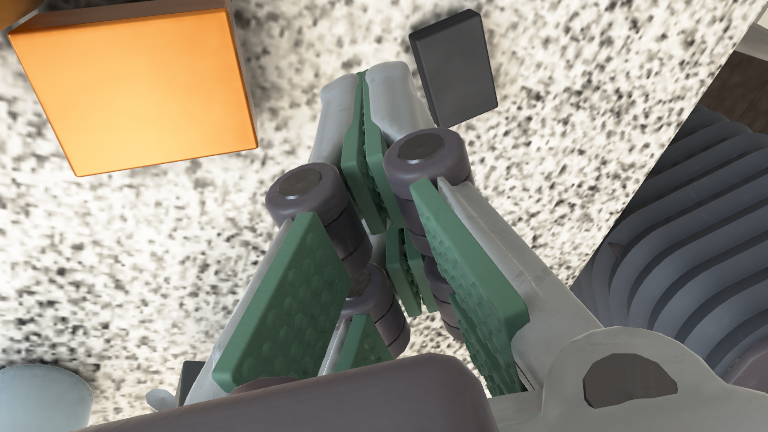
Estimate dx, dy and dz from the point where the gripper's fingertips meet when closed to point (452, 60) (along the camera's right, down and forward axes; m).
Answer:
(0.037, -0.078, 0.145)

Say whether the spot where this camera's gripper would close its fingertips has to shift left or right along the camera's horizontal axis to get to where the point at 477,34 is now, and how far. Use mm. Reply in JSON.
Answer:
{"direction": "right", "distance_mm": 50}

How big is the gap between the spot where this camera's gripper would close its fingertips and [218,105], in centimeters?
13.9

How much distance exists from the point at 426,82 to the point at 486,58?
0.038m

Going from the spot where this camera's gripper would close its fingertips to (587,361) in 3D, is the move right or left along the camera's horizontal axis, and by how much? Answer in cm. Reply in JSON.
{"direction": "right", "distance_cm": 1.9}

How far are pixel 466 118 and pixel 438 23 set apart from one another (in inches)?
2.31

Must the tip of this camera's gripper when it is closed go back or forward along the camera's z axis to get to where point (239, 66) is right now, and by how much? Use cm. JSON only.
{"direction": "forward", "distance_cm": 9.6}

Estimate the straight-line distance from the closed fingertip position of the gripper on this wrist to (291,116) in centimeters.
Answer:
17.4

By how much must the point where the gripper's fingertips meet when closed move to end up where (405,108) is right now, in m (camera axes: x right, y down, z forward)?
(0.002, -0.013, -0.027)

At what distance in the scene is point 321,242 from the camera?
0.090 meters

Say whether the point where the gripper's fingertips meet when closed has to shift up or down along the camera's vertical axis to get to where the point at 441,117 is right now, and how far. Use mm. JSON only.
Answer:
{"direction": "up", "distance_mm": 49}

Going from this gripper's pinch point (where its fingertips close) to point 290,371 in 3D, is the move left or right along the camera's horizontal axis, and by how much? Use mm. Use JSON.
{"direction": "left", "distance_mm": 17}

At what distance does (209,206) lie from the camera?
31.2 cm

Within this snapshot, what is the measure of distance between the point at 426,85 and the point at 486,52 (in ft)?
0.128

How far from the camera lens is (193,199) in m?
0.306

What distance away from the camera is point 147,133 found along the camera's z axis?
0.780 ft

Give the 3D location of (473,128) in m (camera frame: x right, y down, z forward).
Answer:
(0.060, -0.058, 0.328)

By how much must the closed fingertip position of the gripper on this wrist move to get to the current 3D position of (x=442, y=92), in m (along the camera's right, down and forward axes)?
(0.032, -0.062, 0.155)

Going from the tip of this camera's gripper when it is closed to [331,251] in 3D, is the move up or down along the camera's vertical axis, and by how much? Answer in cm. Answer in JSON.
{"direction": "down", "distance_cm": 1.8}

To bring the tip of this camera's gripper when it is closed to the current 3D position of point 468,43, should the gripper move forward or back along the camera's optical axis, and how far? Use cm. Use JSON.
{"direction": "forward", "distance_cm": 14.2}
